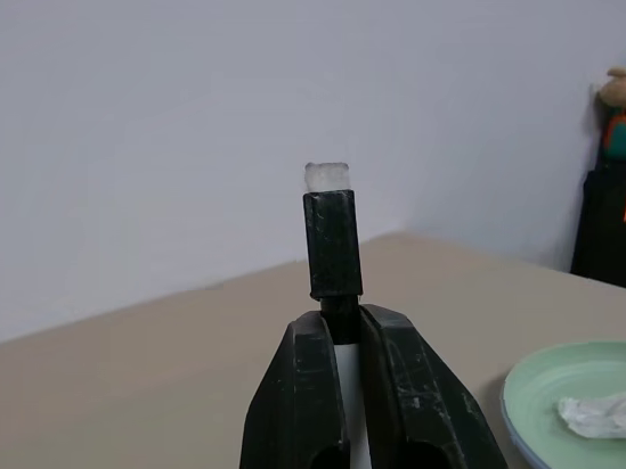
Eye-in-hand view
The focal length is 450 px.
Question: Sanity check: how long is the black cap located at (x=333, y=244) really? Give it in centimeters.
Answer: 2

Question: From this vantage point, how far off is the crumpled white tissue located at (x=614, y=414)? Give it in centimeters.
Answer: 31

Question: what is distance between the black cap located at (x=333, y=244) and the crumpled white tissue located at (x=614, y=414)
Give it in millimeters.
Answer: 314

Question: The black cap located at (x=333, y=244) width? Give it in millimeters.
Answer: 11

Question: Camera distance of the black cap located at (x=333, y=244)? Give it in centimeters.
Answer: 10

